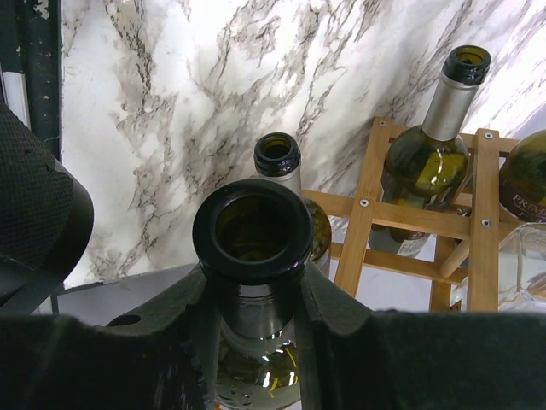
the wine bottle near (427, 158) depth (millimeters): 295
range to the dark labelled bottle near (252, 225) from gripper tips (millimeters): 41
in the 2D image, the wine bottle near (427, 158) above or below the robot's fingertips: above
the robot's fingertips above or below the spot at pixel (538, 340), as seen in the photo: above
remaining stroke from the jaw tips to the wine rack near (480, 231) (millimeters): 87
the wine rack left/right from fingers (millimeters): 183 to the right
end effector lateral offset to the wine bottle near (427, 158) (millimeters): 141 to the right
